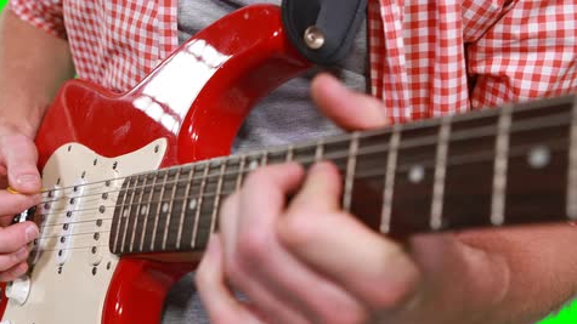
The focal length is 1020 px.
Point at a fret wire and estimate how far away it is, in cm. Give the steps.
Pixel: (501, 166)
Edges: (496, 225), (505, 104)
Apparent size = √((505 − 496)² + (225 − 104)²) = 121 px
True size ≈ 4.6 cm
Distance from the camera = focal length × true size ÷ apparent size = 1020 × 4.6 ÷ 121 = 38.8 cm
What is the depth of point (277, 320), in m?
0.456
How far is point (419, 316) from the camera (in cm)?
43.2
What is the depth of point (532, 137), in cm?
38.2
